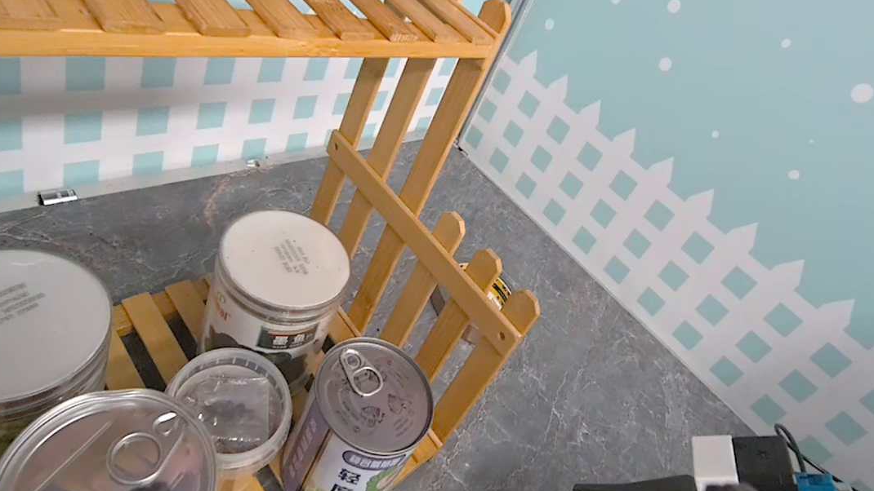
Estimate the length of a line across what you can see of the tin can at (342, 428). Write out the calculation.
Actual span ≈ 6.3 cm
Edges: (304, 412), (408, 457)
Apparent span = √((408 − 304)² + (457 − 412)²) = 113 px
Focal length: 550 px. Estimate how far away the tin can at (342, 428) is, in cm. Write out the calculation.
Depth = focal length × actual span ÷ apparent span = 550 × 6.3 ÷ 113 = 30.7 cm
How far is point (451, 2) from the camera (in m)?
0.336
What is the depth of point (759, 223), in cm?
65.0
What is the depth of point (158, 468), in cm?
21.6
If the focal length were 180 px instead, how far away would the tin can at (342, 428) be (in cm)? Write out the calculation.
Depth = focal length × actual span ÷ apparent span = 180 × 6.3 ÷ 113 = 10.0 cm
